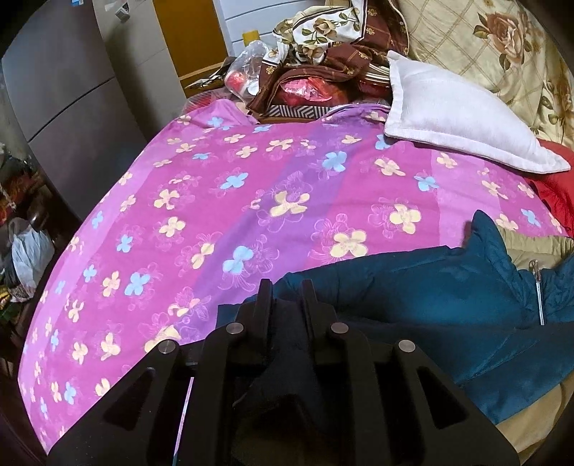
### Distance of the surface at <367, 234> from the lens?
21.1 centimeters

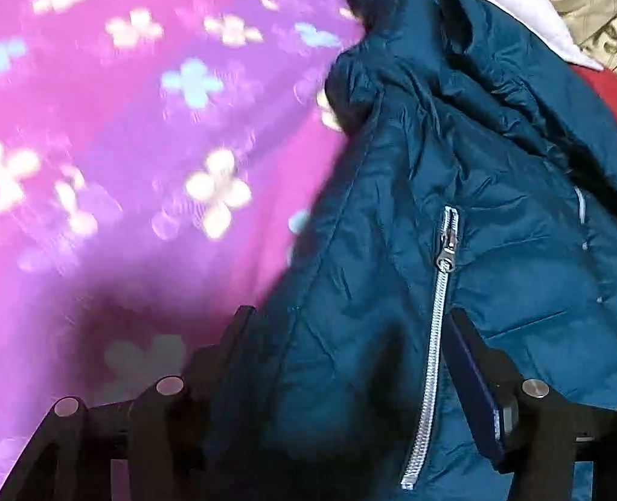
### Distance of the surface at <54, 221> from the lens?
13.6 centimeters

